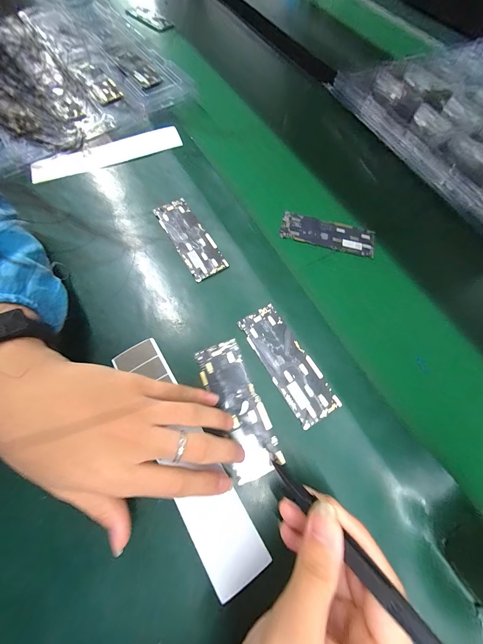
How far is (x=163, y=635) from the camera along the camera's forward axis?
174 millimetres

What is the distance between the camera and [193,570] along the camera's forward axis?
186mm

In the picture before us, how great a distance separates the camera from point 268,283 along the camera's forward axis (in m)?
0.28

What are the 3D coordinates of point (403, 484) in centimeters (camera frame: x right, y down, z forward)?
(13.8, 13.9, 20.6)

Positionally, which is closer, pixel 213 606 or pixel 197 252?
pixel 213 606

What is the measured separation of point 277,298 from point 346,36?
0.89 metres

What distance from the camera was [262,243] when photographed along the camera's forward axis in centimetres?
30.9

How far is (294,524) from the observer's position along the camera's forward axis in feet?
0.55

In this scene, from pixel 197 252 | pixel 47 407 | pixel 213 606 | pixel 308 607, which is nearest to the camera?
pixel 308 607

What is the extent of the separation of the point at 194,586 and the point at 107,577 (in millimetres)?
74

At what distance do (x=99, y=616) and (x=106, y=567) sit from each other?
2.7cm

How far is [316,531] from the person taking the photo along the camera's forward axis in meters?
0.14

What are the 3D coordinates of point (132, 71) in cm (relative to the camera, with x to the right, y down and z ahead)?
(-18.4, -42.1, 40.4)

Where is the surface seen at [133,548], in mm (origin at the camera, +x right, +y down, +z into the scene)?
(-88, 186, 197)

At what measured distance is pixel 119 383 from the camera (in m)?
0.18

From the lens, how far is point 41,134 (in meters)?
0.37

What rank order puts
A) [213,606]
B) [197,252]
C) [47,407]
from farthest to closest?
1. [197,252]
2. [213,606]
3. [47,407]

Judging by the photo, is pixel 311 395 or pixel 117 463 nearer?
pixel 117 463

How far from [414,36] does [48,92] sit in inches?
31.09

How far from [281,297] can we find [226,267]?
0.07 m

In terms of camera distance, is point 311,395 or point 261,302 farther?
point 261,302

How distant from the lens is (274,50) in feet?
1.69

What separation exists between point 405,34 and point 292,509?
0.99 metres
